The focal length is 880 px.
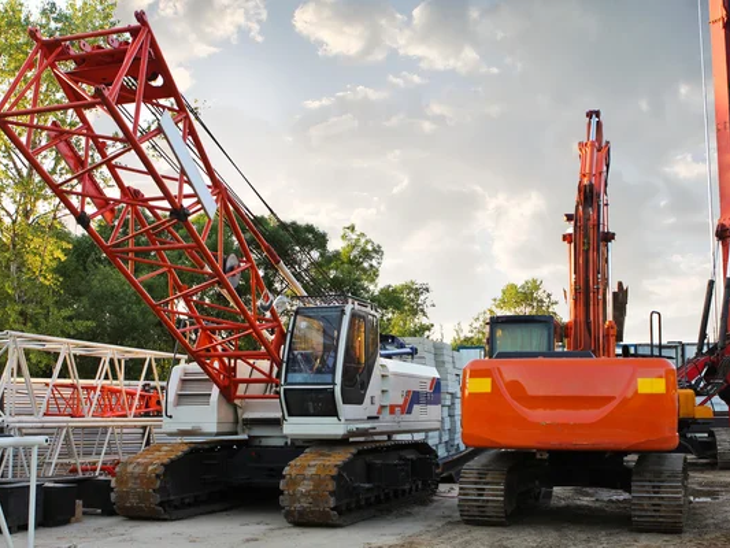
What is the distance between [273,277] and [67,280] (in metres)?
10.9

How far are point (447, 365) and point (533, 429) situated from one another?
9.40 metres

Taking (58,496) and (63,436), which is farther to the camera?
(63,436)

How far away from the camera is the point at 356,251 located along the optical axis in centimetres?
5214

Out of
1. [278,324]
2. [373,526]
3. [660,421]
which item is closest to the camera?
[660,421]

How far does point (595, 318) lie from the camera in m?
16.3

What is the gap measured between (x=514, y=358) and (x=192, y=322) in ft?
20.5

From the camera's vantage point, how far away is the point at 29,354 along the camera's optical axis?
86.6 ft

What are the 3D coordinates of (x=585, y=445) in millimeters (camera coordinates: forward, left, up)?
(10462, -2630, -2050)

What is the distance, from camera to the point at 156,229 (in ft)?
42.9

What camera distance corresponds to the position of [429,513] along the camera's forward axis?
45.3 ft

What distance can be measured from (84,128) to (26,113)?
1346 millimetres

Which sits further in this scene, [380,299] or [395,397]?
[380,299]

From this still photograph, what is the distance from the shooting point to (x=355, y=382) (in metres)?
13.0

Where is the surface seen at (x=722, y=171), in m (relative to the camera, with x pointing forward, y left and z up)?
(23.01, -9.40, 2.68)

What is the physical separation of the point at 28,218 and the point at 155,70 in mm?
14679

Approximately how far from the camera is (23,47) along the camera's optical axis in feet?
84.3

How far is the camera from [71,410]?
1830cm

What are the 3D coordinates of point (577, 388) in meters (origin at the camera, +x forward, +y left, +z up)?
(10.62, -2.57, -1.38)

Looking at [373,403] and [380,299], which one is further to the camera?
[380,299]

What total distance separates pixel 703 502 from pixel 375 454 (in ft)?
17.9

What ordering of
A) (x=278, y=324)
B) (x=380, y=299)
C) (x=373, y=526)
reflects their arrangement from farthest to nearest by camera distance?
(x=380, y=299), (x=278, y=324), (x=373, y=526)

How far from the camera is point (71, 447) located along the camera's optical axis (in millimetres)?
16177
